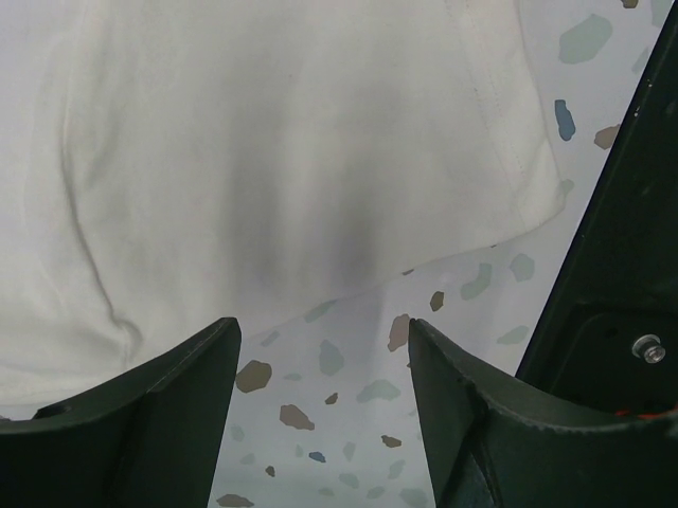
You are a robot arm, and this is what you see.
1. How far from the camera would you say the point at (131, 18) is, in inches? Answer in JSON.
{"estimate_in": 5.2}
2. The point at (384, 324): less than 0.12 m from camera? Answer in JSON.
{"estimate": false}
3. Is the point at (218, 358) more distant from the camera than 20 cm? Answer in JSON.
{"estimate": false}
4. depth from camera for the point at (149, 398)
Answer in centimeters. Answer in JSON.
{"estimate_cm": 7.9}
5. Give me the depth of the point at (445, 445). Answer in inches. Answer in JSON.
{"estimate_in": 3.8}
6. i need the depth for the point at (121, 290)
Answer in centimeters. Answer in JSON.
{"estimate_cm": 17.3}
